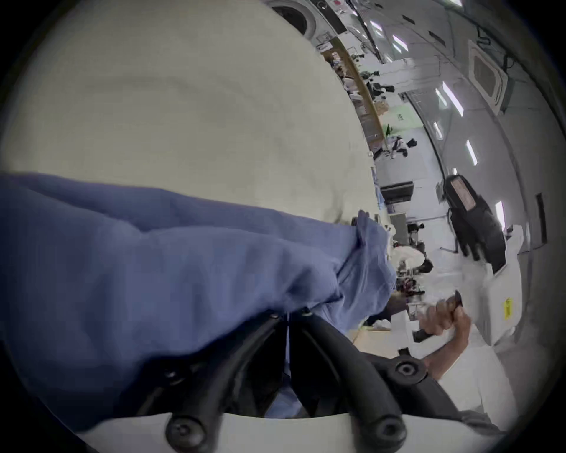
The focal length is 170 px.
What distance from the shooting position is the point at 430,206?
4.706 meters

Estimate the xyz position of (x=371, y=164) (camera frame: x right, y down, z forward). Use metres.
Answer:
(0.437, -0.310, 0.721)

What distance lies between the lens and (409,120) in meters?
3.245

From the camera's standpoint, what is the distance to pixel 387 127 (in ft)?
9.328

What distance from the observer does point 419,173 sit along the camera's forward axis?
11.495 feet

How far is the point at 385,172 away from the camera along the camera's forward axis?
4051mm

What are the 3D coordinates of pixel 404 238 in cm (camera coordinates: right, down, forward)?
(239.7, 23.2, 277.0)

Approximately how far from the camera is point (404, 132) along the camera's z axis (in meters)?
3.352

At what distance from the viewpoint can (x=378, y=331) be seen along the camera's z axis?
0.811 metres

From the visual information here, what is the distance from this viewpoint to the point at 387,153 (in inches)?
127.13

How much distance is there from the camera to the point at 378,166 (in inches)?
161.38
